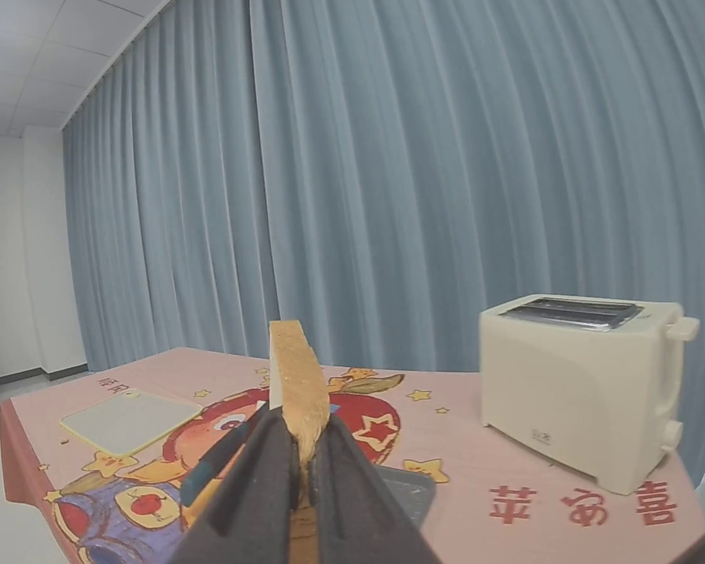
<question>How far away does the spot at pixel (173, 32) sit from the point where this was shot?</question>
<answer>about 5.0 feet</answer>
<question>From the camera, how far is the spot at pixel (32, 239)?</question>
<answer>about 8.1 feet</answer>
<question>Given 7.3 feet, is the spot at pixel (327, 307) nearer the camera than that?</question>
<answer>yes</answer>
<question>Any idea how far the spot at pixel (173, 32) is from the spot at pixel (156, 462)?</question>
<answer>about 7.8 feet</answer>
